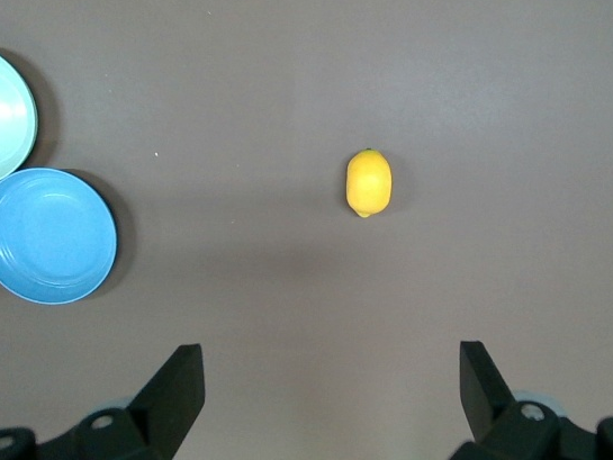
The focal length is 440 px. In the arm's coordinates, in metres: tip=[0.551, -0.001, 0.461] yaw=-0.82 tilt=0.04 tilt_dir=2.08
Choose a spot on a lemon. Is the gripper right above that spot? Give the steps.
Lemon: pixel (369, 185)
Where the gripper would land: (360, 204)
Error right in the image: about 0.013 m
Error up in the image: about 0.025 m
Image right, in the arm's axes = (cos(yaw), sin(yaw)) = (cos(-0.82), sin(-0.82)) = (0.682, -0.731)
Image up, in the arm's axes = (-sin(yaw), cos(yaw)) = (0.731, 0.682)
Move = error right * image right + error up * image up = 0.013 * (0.682, -0.731) + 0.025 * (0.731, 0.682) = (0.027, 0.008) m
Target = tip + move = (0.551, -0.001) + (0.027, 0.008) = (0.578, 0.007) m
Distance to move = sqrt(0.027^2 + 0.008^2) = 0.028 m
Lined up (within 0.02 m)? 0.028 >= 0.02, so no
